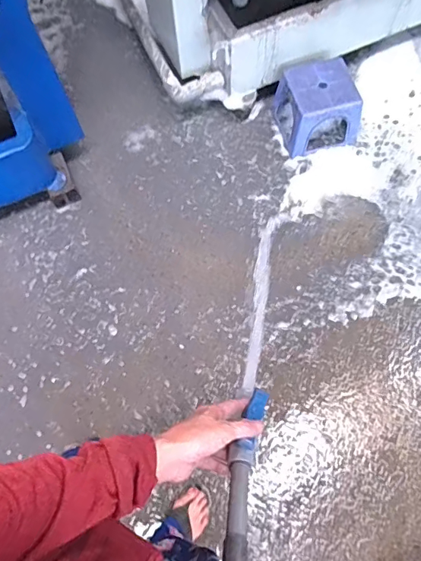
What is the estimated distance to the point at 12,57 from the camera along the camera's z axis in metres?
1.25

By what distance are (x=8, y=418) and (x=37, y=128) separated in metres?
0.94

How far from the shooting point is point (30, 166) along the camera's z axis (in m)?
1.55

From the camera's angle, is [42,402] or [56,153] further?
[56,153]

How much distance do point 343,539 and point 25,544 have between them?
3.794 ft

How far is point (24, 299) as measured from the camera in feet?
5.00

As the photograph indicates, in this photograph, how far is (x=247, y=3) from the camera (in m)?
1.43

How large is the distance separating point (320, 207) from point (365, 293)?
1.150 feet

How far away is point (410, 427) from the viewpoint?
1.31 metres

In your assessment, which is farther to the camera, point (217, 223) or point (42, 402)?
point (217, 223)

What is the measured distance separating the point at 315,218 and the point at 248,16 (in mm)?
707

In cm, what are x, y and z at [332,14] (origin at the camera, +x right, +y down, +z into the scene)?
(42.9, -93.4, 155.6)

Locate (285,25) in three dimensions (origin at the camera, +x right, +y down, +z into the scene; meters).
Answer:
(0.253, -0.862, 1.497)

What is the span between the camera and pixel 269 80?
167.7 centimetres

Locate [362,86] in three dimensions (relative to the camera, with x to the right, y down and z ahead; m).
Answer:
(0.630, -0.807, 1.840)

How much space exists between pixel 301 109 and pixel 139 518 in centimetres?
140.7

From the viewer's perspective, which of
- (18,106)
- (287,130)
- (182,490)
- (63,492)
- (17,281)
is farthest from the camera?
(287,130)

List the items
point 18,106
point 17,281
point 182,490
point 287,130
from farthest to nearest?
point 287,130
point 17,281
point 18,106
point 182,490

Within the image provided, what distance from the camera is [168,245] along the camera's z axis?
1570 mm

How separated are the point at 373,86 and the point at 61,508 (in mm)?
1946

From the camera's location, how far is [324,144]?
5.423 feet

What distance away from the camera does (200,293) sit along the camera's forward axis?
1491 mm

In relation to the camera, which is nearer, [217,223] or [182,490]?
[182,490]
